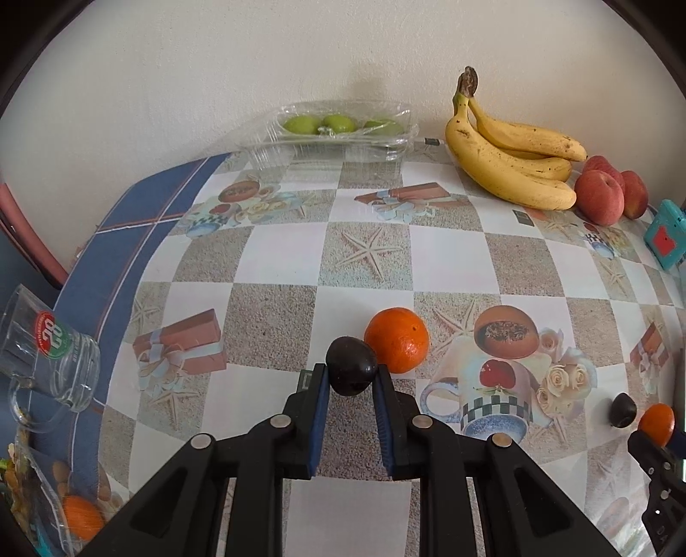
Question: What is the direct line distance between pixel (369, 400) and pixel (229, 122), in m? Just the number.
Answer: 0.413

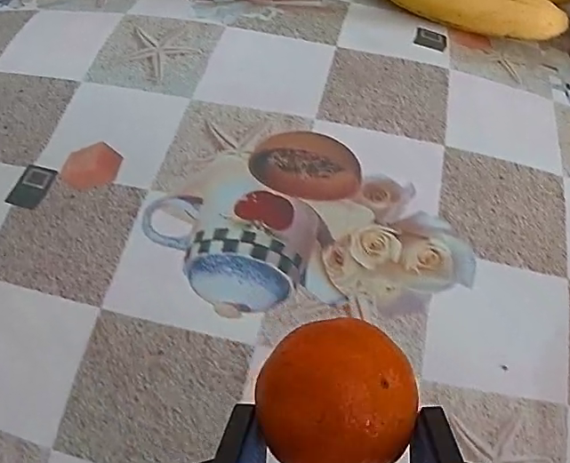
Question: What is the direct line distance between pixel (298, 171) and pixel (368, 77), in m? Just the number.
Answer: 0.079

